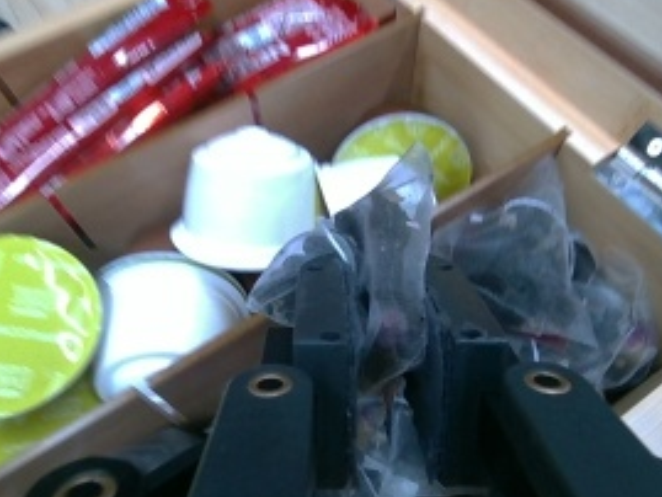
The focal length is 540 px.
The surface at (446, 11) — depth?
Roughly 18.9 cm.
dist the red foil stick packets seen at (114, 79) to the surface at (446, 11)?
Roughly 12.0 cm.
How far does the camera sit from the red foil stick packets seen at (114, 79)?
Roughly 18.8 cm.
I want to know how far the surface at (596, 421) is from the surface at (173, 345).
Roughly 11.3 cm.
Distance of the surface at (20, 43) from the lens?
Roughly 18.9 cm.
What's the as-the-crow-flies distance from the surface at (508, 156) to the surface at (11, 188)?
Roughly 16.6 cm.
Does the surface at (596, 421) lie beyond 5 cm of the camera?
Yep.
